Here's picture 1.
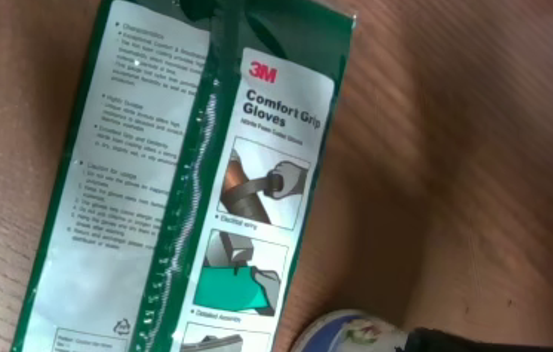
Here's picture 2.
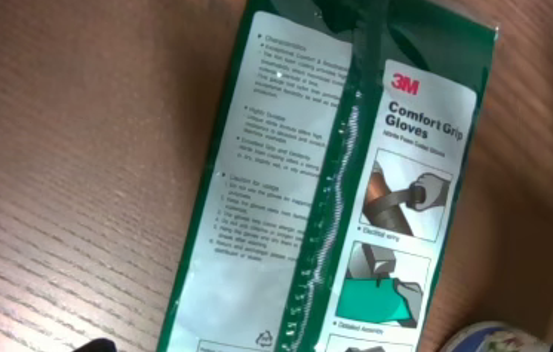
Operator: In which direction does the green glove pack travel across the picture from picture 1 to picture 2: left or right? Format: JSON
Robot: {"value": "right"}
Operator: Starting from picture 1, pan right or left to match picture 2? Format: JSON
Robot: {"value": "left"}
